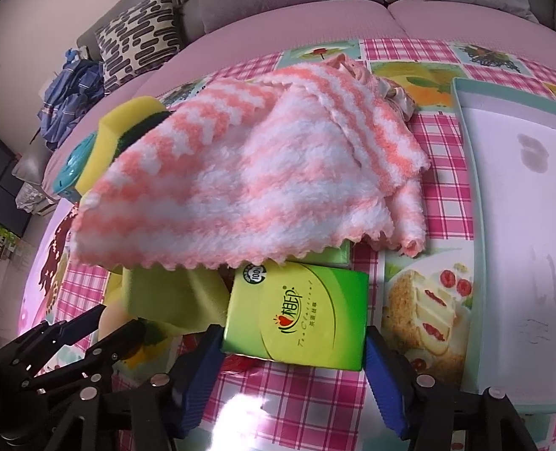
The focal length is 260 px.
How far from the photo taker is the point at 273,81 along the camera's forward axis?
145 millimetres

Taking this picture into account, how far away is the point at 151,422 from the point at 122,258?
71mm

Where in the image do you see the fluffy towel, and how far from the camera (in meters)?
[252,173], 0.122 meters

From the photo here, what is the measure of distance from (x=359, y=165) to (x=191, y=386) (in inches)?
4.91

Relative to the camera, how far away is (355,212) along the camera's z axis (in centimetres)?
11.9

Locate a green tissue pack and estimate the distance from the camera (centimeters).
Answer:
(298, 315), 10.6 centimeters

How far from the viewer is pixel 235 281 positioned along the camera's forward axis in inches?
4.55

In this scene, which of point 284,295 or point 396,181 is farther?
point 396,181

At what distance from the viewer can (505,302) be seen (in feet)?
0.306

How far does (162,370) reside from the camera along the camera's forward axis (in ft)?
0.478

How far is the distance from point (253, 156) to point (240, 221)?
0.034 metres

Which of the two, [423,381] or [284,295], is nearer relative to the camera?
[423,381]

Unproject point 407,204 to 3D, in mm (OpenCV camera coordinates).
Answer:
(72, -14, 133)

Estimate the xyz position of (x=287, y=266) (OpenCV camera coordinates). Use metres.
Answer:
(0.004, 0.019, 0.117)

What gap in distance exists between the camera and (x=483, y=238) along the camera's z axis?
0.309 ft

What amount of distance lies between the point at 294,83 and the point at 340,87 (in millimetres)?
26

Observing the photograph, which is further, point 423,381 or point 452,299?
point 452,299

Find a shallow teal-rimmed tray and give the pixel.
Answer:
[521, 216]

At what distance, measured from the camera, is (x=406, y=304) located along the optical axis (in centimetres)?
11.9

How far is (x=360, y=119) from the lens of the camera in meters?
0.136
